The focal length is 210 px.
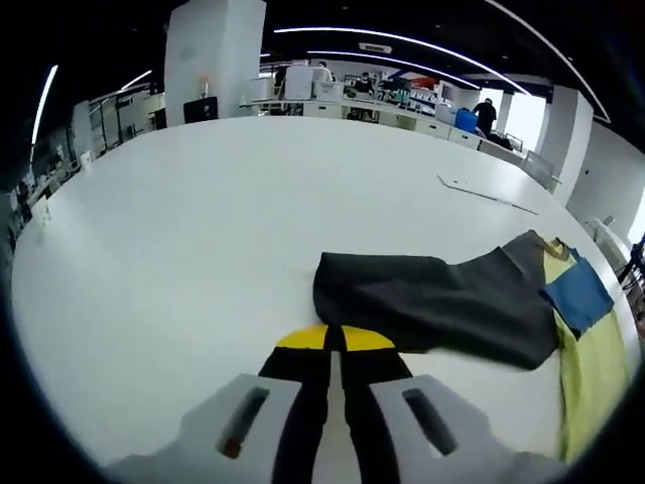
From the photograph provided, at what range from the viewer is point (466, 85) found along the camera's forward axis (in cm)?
454.9

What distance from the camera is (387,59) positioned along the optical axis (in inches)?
182.46

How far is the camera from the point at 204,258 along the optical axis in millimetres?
166

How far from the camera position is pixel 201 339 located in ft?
0.360

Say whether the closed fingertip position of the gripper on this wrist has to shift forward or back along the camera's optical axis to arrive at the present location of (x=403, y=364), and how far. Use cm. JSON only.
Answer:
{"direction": "back", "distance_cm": 5.4}

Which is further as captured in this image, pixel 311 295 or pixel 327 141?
pixel 327 141

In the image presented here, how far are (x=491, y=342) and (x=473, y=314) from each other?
0.029 m

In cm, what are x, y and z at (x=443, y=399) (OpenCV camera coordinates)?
(3.5, 5.1, 4.5)

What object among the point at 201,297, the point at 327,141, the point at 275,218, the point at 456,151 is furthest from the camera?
the point at 456,151

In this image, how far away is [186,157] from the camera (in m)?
0.386

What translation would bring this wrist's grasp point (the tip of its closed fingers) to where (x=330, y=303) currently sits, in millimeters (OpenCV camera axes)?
(1, -6, 14)

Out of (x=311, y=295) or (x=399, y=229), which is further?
(x=399, y=229)

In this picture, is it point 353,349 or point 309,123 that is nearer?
point 353,349

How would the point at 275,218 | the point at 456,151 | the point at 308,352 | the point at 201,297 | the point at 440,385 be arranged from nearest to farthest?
the point at 440,385 → the point at 308,352 → the point at 201,297 → the point at 275,218 → the point at 456,151

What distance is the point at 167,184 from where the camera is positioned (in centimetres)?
28.1

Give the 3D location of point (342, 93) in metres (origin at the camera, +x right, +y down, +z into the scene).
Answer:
(0.108, -1.549, 1.918)

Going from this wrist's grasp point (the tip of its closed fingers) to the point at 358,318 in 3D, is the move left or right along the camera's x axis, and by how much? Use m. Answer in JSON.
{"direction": "right", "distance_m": 0.019}

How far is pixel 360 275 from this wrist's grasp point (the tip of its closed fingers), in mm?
42

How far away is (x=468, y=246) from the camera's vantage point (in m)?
0.209

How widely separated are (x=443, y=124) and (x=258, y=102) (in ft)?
6.647

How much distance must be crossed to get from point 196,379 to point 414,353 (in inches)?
5.54

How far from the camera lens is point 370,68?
4.871 meters

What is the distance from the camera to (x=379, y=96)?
4.841m

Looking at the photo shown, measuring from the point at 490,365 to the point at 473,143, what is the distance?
8.479ft

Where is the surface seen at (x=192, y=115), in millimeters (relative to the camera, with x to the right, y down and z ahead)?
(-1489, -1301, 1637)

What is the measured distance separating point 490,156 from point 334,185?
953mm

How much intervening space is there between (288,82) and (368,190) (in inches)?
84.30
